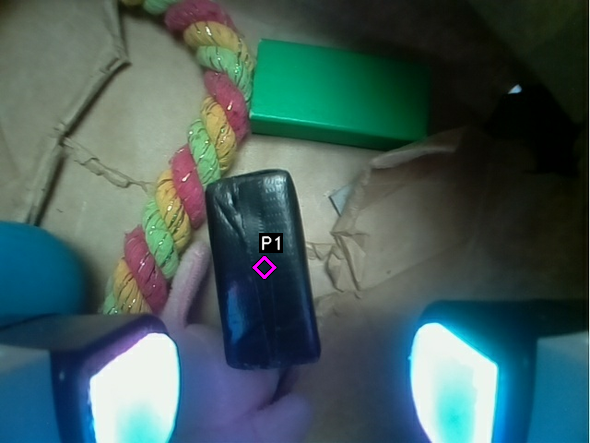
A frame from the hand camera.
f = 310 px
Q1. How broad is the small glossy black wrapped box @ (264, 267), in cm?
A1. ~2.1 cm.

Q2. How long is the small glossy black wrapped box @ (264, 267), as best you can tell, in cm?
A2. ~4.6 cm.

